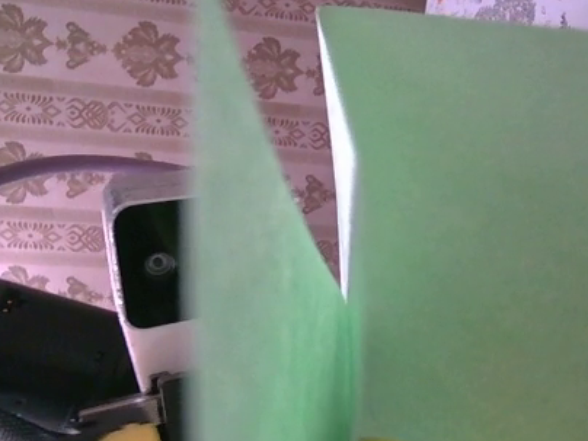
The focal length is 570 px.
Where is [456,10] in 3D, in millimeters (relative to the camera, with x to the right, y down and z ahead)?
(150, -193, 521)

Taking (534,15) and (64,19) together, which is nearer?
(534,15)

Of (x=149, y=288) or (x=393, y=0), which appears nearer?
(x=149, y=288)

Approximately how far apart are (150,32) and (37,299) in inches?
17.94

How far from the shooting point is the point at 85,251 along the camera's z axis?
67.5 cm

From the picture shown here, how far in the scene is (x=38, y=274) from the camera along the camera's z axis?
2.208ft

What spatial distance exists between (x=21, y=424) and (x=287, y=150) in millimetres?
482

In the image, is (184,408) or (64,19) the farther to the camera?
(64,19)

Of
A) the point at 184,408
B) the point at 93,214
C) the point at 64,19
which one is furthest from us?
the point at 93,214

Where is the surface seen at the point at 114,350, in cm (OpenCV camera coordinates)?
(-7.6, 5.5, 24.6)

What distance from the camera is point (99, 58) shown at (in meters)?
0.636

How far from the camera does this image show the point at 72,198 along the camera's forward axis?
2.174 feet

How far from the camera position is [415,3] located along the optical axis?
0.656m

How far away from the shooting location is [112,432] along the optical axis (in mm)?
157

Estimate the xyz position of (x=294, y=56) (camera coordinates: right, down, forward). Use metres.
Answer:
(0.002, -0.186, 0.654)

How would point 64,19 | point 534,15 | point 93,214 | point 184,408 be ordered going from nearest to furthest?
point 184,408 < point 534,15 < point 64,19 < point 93,214

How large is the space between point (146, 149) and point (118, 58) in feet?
0.326

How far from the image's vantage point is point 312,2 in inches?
25.40

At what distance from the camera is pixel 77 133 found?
0.650 meters

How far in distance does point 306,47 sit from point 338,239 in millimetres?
222

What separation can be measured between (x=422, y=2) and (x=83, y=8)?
1.219ft

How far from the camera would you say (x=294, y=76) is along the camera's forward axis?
2.161 ft

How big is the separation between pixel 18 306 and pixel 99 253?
1.479ft
